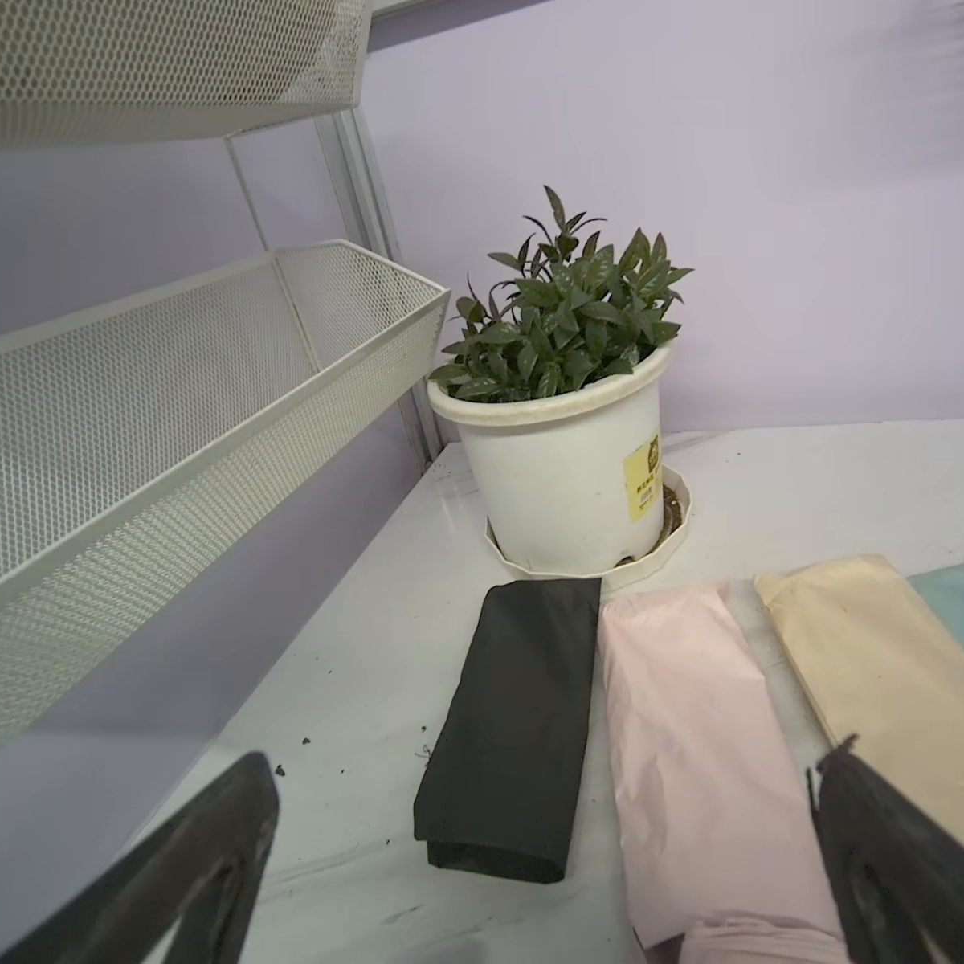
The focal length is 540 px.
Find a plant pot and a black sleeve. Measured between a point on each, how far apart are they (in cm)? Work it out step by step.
Plant pot: pixel (565, 484), depth ~ 33.1 cm
Black sleeve: pixel (514, 733), depth ~ 27.1 cm
Gap in the image plane ~ 11.9 cm
Depth gap = 33.1 - 27.1 = 6.0 cm
Straight-line distance = sqrt(gap in the image plane**2 + depth gap**2) = sqrt(11.9**2 + 6.0**2) = 13.3 cm
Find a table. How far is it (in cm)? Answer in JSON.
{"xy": [340, 709], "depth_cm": 33.7}
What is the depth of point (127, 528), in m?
0.185
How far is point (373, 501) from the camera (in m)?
0.570
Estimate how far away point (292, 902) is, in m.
0.248
